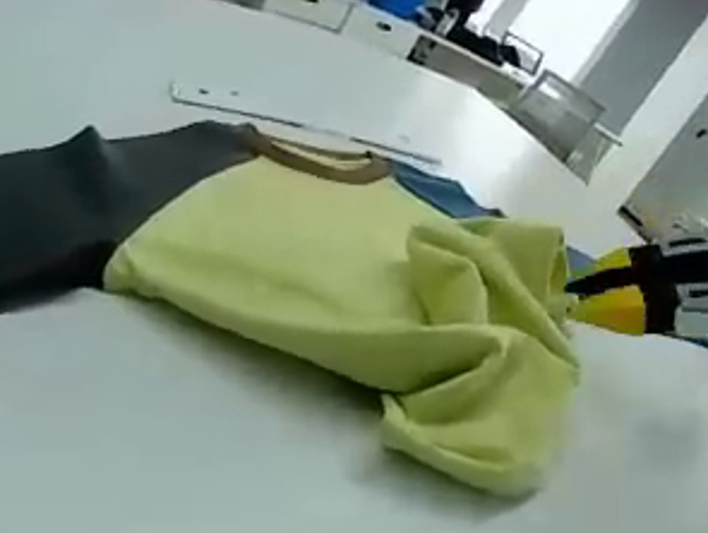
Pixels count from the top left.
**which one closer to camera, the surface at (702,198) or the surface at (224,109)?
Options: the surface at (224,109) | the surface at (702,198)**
the surface at (224,109)

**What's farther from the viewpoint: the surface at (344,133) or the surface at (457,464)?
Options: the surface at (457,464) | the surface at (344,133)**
the surface at (344,133)

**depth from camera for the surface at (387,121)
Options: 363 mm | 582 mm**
582 mm

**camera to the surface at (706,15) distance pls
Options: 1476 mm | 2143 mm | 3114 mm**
3114 mm

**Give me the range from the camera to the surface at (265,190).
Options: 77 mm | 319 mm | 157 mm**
319 mm

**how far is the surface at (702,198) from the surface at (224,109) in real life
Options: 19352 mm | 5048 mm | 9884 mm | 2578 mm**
5048 mm

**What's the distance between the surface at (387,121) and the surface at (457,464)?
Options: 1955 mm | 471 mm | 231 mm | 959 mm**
471 mm

